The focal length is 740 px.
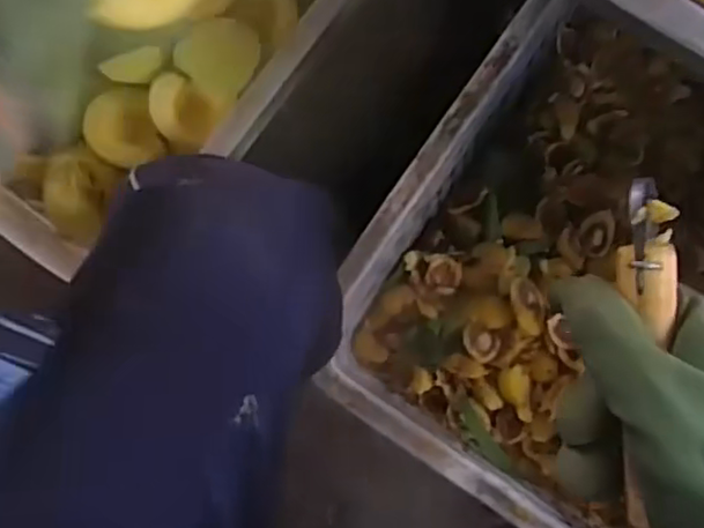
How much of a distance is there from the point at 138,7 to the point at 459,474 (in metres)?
0.320

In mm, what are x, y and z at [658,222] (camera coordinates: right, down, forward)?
(133, -18, 308)

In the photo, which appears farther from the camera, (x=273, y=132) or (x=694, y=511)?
(x=273, y=132)

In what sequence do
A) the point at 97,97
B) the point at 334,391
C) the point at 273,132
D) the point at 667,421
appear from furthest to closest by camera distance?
the point at 273,132 → the point at 97,97 → the point at 334,391 → the point at 667,421

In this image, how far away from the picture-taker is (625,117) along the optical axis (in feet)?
1.967

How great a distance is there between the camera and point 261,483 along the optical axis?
351mm

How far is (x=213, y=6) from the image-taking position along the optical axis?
50.8 centimetres

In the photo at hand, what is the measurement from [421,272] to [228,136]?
0.179 m

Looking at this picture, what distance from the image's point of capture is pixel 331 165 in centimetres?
76.4

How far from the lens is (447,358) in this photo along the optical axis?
56.6cm

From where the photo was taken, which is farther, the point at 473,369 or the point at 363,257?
the point at 473,369

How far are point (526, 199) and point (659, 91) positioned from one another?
0.504 feet

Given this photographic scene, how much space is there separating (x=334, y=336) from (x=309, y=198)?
7.6cm

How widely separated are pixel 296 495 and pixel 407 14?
483 millimetres

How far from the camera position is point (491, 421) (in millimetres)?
556

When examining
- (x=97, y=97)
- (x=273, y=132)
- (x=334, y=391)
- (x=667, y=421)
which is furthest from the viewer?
(x=273, y=132)

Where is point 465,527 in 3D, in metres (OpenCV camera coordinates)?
(0.113, 0.259, 0.726)

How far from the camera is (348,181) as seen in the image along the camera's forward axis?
79.9cm

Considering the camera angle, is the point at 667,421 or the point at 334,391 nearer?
the point at 667,421

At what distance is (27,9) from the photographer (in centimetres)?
28.6

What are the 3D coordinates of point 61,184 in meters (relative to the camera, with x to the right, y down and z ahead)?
(-0.187, -0.052, 0.511)

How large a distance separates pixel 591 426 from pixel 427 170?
23.5cm

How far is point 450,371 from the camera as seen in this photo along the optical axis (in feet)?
1.844
